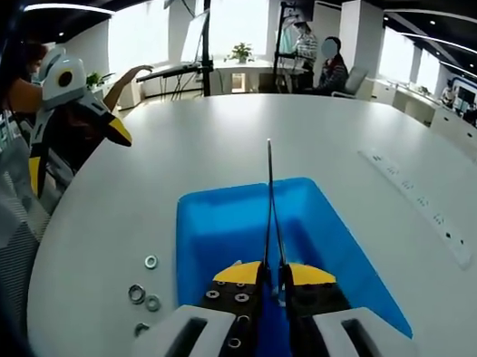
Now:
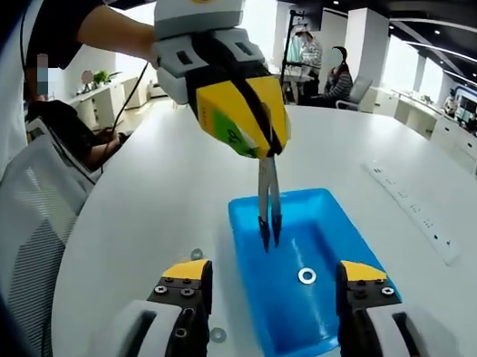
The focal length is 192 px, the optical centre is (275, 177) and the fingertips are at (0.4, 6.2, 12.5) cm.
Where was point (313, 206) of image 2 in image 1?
[294, 198]
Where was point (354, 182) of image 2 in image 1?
[350, 171]
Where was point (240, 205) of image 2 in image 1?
[194, 200]
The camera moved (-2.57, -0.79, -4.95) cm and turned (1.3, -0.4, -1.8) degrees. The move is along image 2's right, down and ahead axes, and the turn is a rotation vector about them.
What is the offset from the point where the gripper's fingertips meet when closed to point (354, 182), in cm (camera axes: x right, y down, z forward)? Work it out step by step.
Same point in image 1: (350, 171)
Lens distortion: small
Without the rotation = (350, 171) rotated by (-1.3, 0.4, 1.8) degrees = (352, 178)
Disparity in y = 178 - 182 = -4 px, too small to triangulate
Depth ≈ 34.3 cm
Right of the camera ≈ 14.8 cm
Down from the camera ≈ 0.9 cm
From the fingertips = (right, down, depth) - fingertips = (14.8, 0.9, 34.3) - (0.4, 6.2, 12.5) = (14.4, -5.3, 21.8) cm
Between the fingers? no
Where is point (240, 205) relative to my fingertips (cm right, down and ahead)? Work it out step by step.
Same point in image 1: (194, 200)
Lens distortion: too large to triangulate
Depth ≈ 20.0 cm
Right of the camera = (x - centre x) × depth / focal length = (240 - 275) × 20.0 / 192 = -3.6 cm
Down from the camera = (y - centre y) × depth / focal length = (205 - 177) × 20.0 / 192 = 2.9 cm
From the fingertips = (right, down, depth) - fingertips = (-3.6, 2.9, 20.0) - (0.4, 6.2, 12.5) = (-4.0, -3.3, 7.5) cm
Between the fingers? no
